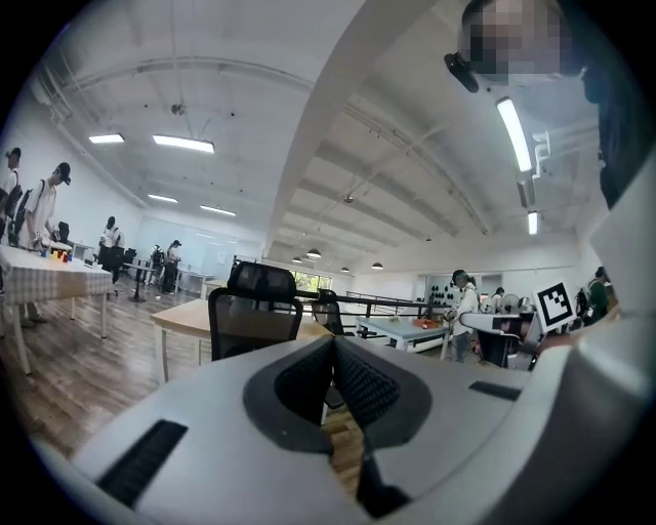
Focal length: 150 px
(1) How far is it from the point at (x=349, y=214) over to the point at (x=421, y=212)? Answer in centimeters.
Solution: ~241.6 cm
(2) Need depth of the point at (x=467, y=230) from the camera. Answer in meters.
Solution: ~4.516 m
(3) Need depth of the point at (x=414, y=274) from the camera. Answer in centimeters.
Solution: ~607.9 cm
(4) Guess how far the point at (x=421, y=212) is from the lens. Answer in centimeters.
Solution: ~392.5 cm
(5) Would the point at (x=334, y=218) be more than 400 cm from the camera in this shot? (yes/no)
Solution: Yes
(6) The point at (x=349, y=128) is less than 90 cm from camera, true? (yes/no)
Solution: No
